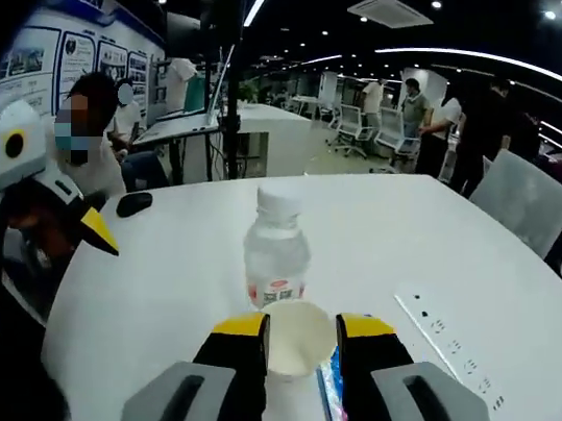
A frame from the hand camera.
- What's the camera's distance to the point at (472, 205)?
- In this image, the depth of the point at (472, 205) is roughly 631 mm.
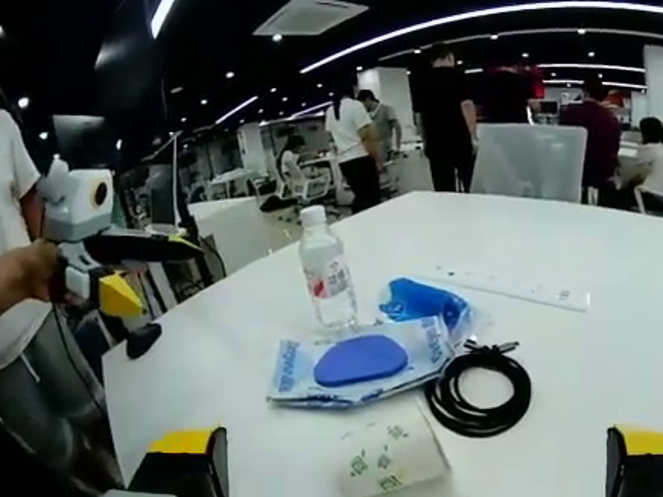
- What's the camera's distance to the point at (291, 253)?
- In this image, the depth of the point at (291, 253) is roughly 880 mm.
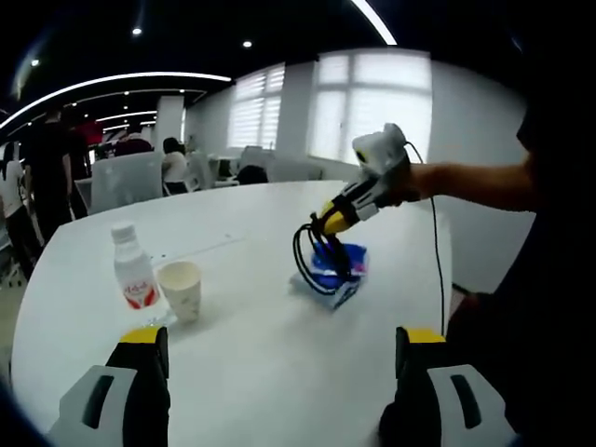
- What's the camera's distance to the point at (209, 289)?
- In this image, the depth of the point at (209, 289) is roughly 342 mm.
